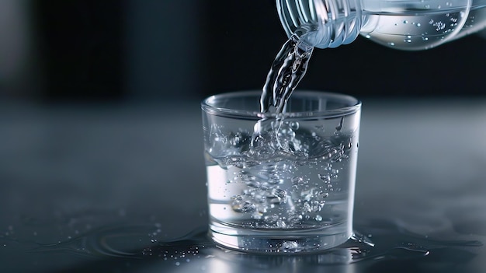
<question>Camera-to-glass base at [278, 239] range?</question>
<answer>The camera sees the glass base at [278, 239] at a depth of 55.5 centimetres.</answer>
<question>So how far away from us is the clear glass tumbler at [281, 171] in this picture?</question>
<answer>The distance from the camera to the clear glass tumbler at [281, 171] is 55.0 centimetres.</answer>
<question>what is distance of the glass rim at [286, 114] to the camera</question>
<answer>The distance between the lens and the glass rim at [286, 114] is 54.0 centimetres.</answer>
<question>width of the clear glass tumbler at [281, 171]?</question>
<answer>The breadth of the clear glass tumbler at [281, 171] is about 7.7 centimetres.</answer>
